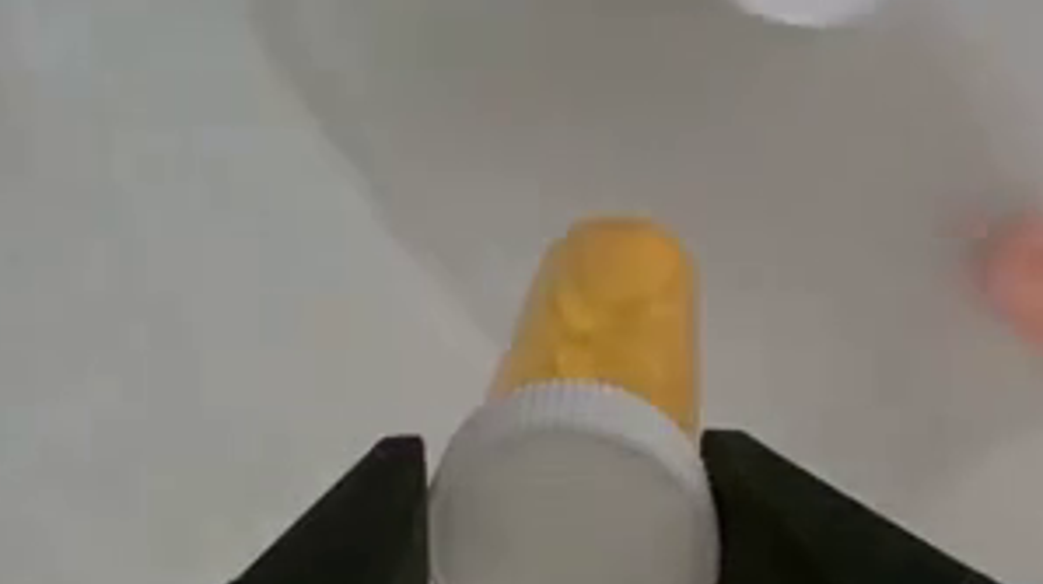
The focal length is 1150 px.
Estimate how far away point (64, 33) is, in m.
0.230
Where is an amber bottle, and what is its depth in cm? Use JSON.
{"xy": [586, 393], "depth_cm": 9.9}
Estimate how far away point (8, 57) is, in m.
0.233
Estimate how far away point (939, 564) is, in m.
0.078
